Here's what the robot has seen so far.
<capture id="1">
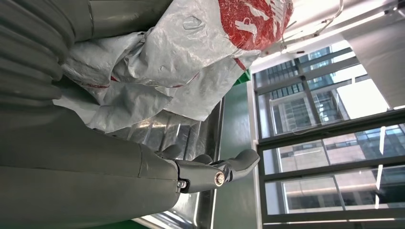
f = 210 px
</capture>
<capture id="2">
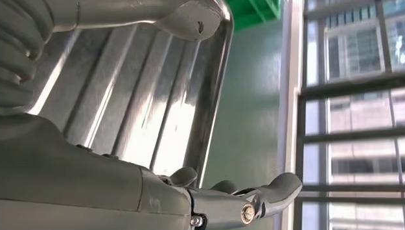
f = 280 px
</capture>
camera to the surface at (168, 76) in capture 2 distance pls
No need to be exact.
30 centimeters
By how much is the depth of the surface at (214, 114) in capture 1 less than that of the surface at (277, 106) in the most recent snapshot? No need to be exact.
41 centimeters
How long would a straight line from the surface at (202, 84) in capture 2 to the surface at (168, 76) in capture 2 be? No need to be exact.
5 centimeters
